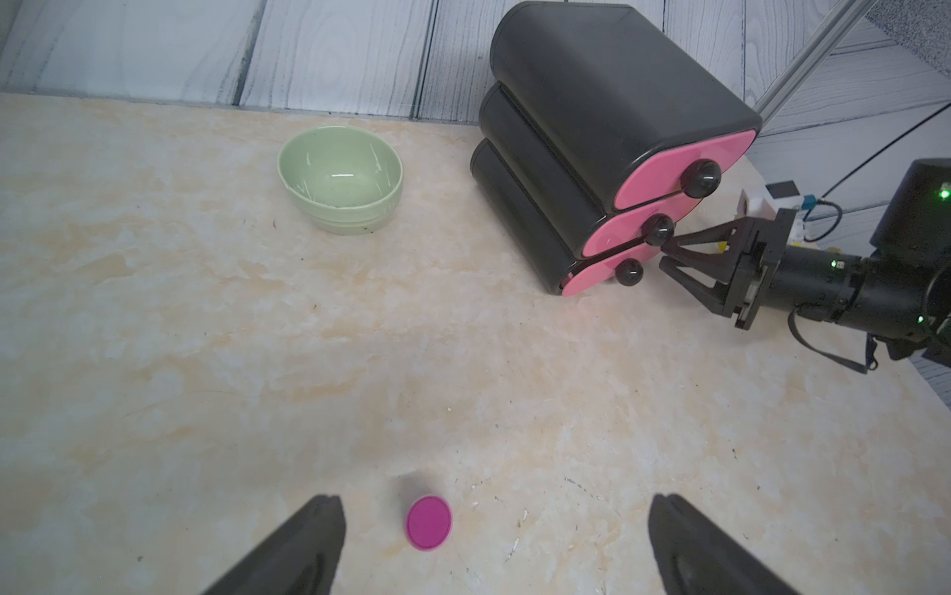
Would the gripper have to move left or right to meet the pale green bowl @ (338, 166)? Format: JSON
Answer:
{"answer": "left"}
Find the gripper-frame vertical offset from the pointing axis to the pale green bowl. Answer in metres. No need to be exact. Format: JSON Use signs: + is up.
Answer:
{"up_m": 0.06}
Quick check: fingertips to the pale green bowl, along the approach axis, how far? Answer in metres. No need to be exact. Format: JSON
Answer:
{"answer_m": 0.32}
